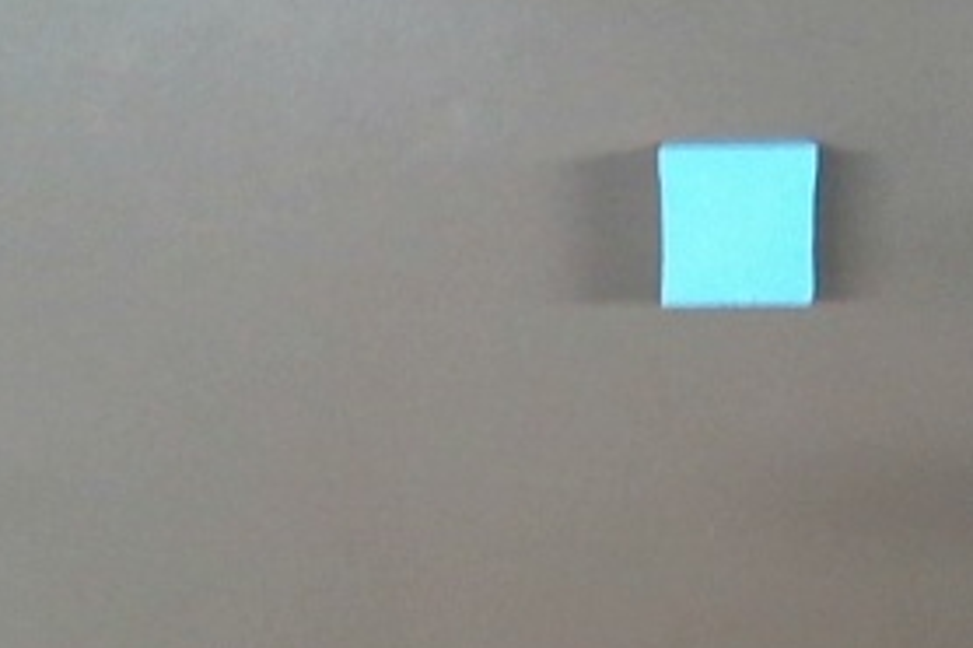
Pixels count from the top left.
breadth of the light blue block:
5.8cm
